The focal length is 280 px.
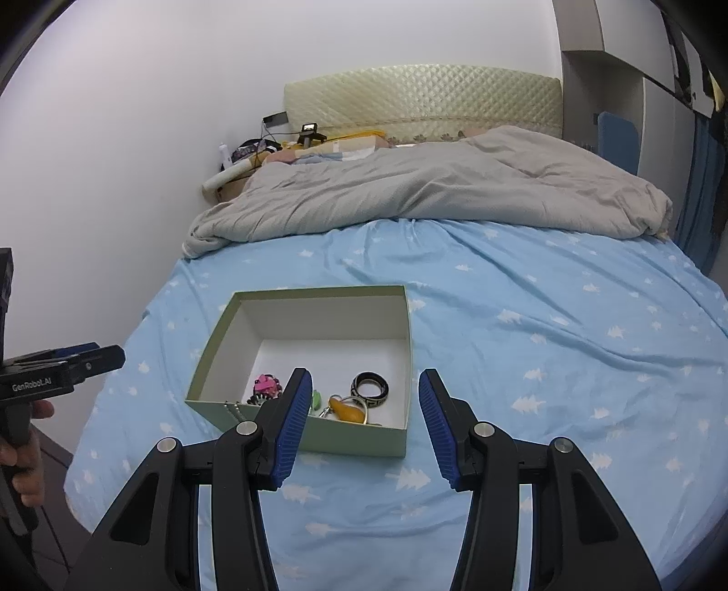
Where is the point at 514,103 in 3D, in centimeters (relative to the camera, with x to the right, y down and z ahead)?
(89.5, -116.9, 113.9)

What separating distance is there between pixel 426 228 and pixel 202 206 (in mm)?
1315

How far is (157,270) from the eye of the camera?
41.19 inches

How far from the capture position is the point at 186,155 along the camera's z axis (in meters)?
1.132

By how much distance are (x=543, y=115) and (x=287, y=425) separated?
1.940 m

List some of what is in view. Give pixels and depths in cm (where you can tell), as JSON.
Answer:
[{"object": "black bangle", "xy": [370, 385]}, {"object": "open green box", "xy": [360, 439], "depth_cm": 24.3}]

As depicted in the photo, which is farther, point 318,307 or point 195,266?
point 195,266

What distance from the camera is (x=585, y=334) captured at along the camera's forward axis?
1.101 feet

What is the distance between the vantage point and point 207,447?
6.5cm

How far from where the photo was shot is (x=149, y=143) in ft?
2.819

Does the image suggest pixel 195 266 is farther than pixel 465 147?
No

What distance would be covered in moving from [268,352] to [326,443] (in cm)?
20.0

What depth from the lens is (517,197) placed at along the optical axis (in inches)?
22.63

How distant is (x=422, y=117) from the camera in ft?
4.353

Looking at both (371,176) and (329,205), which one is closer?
(329,205)

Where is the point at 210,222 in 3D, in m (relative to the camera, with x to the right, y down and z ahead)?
(-0.432, -0.230, 0.698)

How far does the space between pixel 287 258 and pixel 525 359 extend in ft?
1.725

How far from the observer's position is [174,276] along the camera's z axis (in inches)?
26.71
